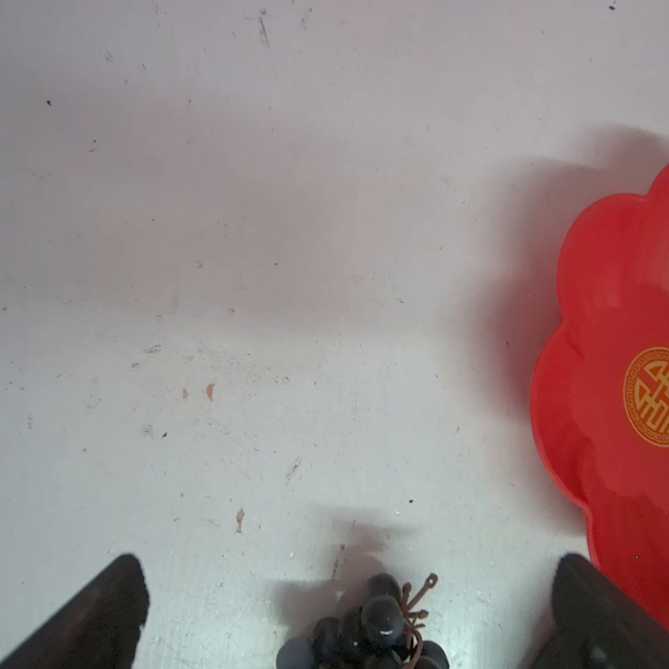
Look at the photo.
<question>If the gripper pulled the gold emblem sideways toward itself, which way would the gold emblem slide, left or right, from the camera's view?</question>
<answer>Left.</answer>
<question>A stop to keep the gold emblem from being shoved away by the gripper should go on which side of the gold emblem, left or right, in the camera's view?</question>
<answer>Right.</answer>
